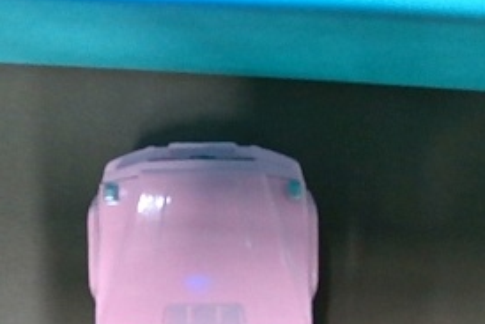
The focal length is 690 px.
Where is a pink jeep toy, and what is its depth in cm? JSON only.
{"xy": [202, 229], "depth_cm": 14.5}
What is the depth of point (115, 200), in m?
0.145
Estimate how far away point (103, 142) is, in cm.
17.6
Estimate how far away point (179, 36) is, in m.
0.125
